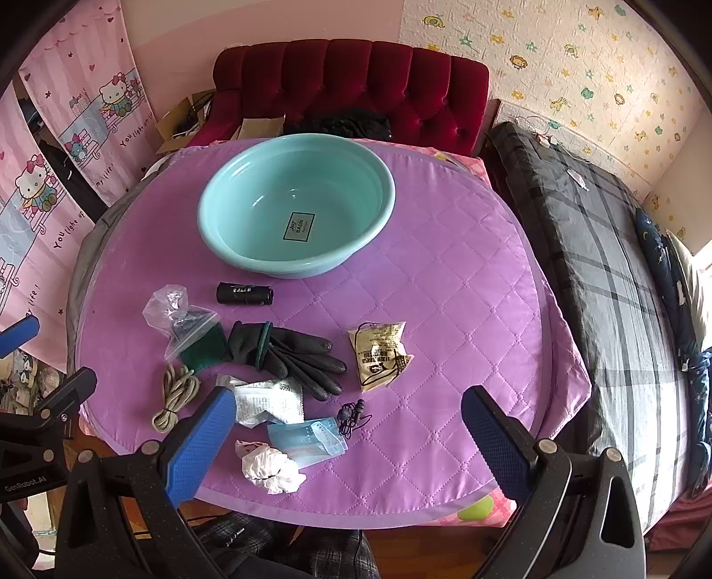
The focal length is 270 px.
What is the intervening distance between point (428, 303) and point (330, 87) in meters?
1.085

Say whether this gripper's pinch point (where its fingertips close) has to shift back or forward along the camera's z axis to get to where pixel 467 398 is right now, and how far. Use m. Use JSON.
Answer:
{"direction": "back", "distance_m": 0.027}

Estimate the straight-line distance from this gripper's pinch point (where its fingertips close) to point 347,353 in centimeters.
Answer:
21.3

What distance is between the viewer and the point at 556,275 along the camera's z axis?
27.99 inches

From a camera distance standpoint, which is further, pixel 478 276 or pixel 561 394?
pixel 478 276

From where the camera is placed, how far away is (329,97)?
91.5 centimetres

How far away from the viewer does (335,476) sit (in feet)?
0.925

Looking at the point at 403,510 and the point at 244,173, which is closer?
the point at 403,510

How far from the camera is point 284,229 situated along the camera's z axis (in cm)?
41.5

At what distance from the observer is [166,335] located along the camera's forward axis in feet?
1.111

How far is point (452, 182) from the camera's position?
1.548 ft

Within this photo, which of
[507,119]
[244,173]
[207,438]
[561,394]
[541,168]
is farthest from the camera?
[507,119]

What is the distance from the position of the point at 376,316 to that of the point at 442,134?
1093mm

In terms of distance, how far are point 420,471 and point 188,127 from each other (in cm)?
156.0

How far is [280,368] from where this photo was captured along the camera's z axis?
30.3cm

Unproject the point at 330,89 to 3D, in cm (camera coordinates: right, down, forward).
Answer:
(-8.7, -93.4, 89.1)

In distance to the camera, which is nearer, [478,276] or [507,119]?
[478,276]

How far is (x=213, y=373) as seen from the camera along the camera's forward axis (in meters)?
0.327

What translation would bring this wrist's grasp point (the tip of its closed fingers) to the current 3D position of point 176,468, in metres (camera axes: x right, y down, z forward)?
(-0.055, 0.013, -0.068)

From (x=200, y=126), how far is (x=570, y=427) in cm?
170.4

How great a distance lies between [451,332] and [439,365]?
1.92 inches

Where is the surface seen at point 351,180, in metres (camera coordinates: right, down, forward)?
(0.000, -0.208, 0.408)

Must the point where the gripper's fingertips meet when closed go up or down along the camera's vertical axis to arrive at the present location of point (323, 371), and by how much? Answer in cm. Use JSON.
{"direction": "down", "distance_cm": 3.7}

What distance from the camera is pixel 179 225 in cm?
41.7

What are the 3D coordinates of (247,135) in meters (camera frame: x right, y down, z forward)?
(-0.460, -0.769, 0.976)

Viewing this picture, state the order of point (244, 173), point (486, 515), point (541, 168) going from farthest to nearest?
point (541, 168) > point (244, 173) > point (486, 515)

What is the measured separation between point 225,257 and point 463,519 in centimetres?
45.3
